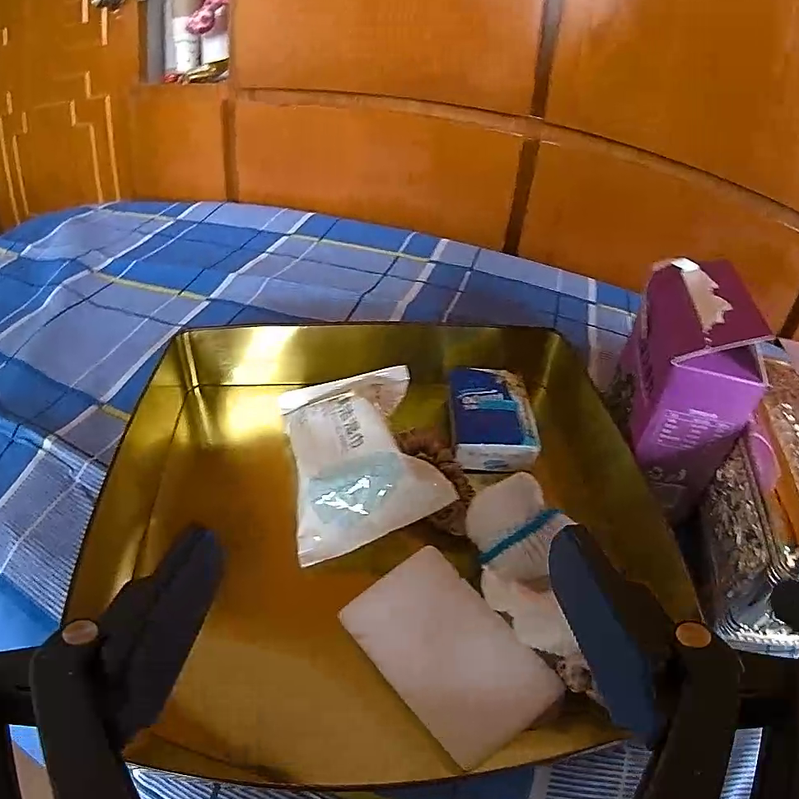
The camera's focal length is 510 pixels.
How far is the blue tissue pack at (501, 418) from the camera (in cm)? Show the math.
True size ≈ 5.3 cm
Edges: (451, 422), (533, 416)
Size in the image = √((533 - 451)² + (422 - 416)²) = 82 px
Depth = focal length · true size / size in the image = 510 · 5.3 / 82 = 33.0 cm
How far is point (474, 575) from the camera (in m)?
0.25
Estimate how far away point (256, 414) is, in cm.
33.9
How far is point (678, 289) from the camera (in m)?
0.25
